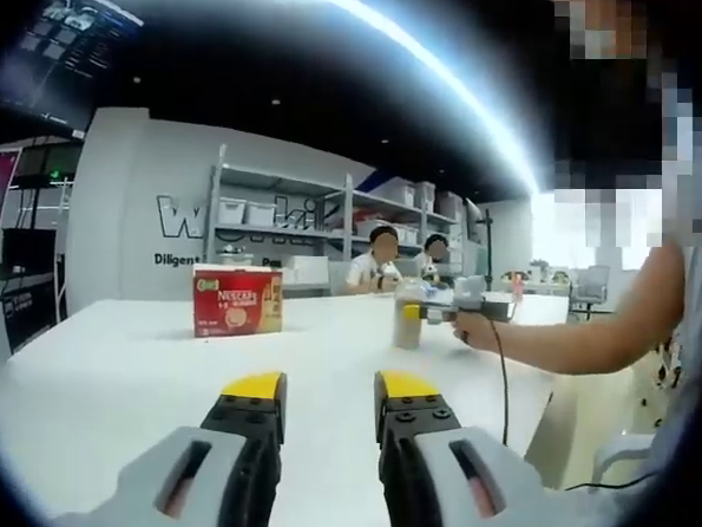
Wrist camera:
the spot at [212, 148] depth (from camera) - 92 in.
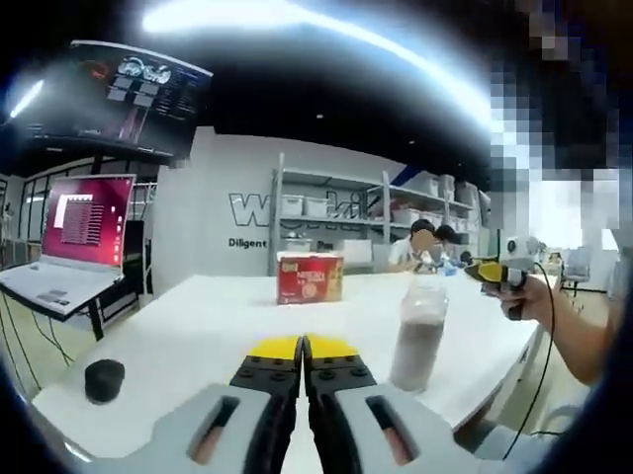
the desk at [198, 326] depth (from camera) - 18 in.
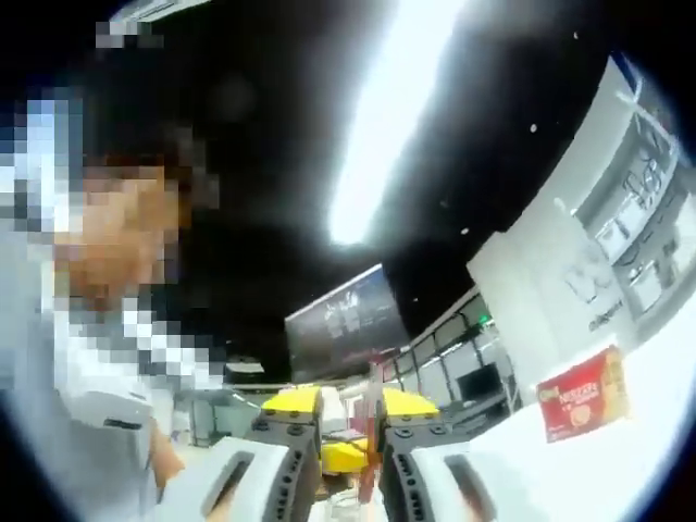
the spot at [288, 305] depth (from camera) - 117 in.
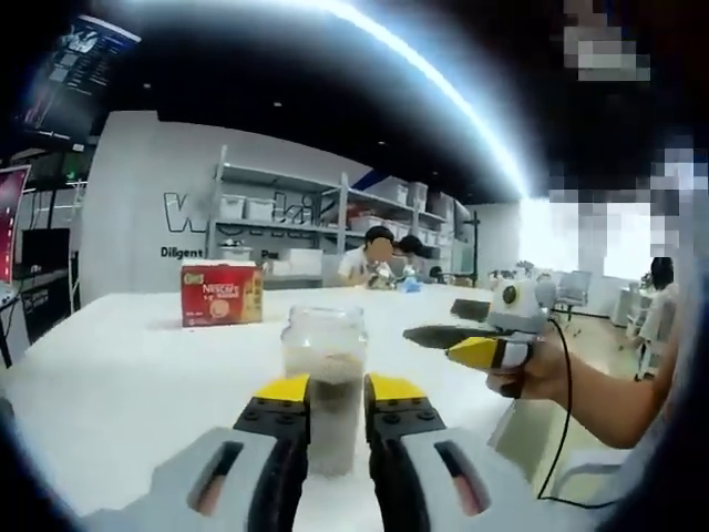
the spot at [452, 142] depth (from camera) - 110 in.
